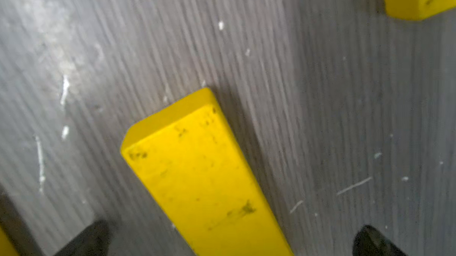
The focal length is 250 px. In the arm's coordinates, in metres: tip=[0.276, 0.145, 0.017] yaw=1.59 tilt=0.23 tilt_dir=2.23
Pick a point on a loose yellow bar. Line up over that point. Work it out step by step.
Loose yellow bar: at (214, 200)
Spot straight below the gripper: (243, 235)
Gap right in the picture ≈ -0.012 m
Gap up in the picture ≈ 0.025 m
Picture right, in the arm's axes = (cos(yaw), sin(yaw)) = (cos(1.59), sin(1.59)) = (-0.019, 1.000)
Picture up, in the arm's axes = (-sin(yaw), cos(yaw)) = (-1.000, -0.019)
Move = gap right × picture right + gap up × picture up = -0.012 × (-0.019, 1.000) + 0.025 × (-1.000, -0.019) = (-0.025, -0.012) m
New position = tip + move = (0.276, 0.145) + (-0.025, -0.012) = (0.251, 0.133) m
Length of the move = √((-0.025)² + (-0.012)²) = 0.028 m
Already lined up (within 0.02 m)? 0.028 ≥ 0.02, so no
